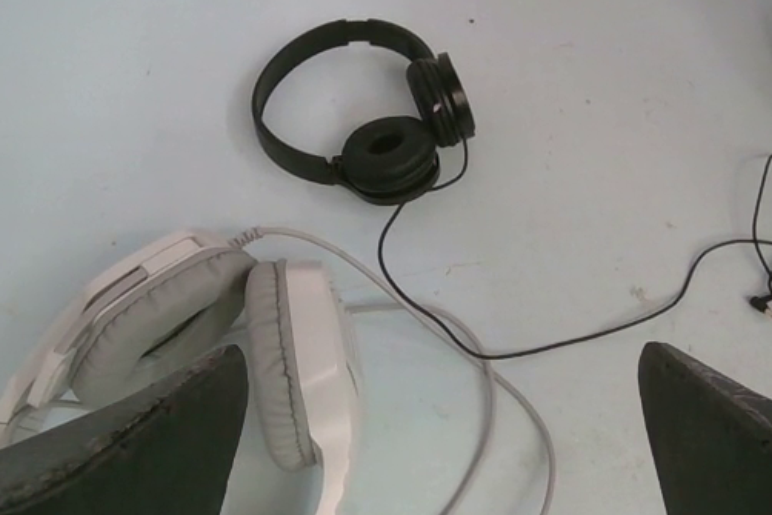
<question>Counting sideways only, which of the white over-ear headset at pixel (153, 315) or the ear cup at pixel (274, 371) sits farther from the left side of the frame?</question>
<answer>the ear cup</answer>
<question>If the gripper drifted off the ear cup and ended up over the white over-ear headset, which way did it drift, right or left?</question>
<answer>left</answer>
